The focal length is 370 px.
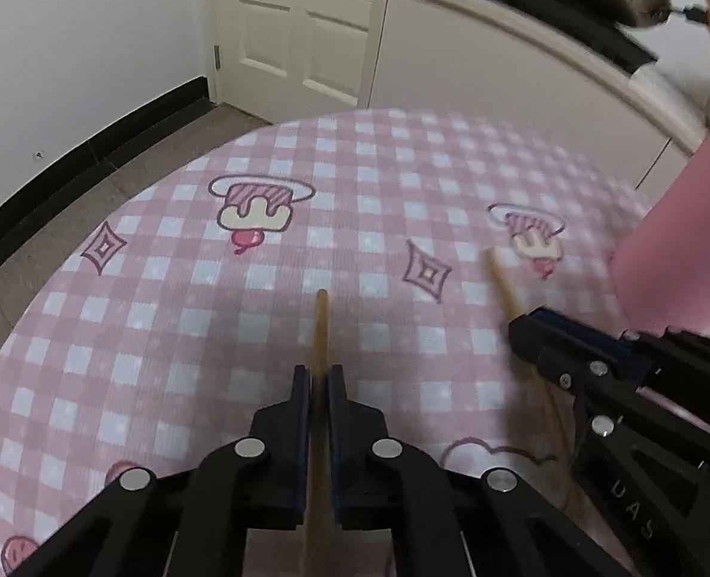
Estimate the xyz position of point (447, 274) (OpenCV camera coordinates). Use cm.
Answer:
(4.3, -0.7, 16.7)

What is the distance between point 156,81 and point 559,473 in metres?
1.607

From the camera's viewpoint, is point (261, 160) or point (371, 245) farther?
point (261, 160)

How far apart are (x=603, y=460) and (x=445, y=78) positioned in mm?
449

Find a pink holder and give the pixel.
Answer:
(693, 250)

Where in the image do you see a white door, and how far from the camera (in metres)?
[298, 16], 0.924 metres

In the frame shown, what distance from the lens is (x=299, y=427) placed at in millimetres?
87

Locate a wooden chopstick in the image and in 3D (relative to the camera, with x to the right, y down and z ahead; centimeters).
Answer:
(320, 328), at (-1.3, 1.5, 14.3)

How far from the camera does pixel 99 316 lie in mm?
128

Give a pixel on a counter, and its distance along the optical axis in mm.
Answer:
(525, 35), 303 mm

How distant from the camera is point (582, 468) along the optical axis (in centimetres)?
8.0

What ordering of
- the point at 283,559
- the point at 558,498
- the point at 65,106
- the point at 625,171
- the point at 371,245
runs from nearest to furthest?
the point at 283,559 → the point at 558,498 → the point at 371,245 → the point at 625,171 → the point at 65,106

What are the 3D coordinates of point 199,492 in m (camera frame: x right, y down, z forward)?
(-0.030, 0.041, 0.061)

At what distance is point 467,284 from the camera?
0.167 meters

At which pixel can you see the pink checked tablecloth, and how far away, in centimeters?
[172, 287], 14.2 centimeters

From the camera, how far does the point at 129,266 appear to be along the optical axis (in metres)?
0.143

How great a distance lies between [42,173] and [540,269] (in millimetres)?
1456

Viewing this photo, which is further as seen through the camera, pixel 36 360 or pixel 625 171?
pixel 625 171

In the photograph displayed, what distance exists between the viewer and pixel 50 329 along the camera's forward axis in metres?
0.119

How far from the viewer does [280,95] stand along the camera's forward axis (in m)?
1.213

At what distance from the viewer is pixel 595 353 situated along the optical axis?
0.109 metres

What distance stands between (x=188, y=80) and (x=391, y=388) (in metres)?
1.623
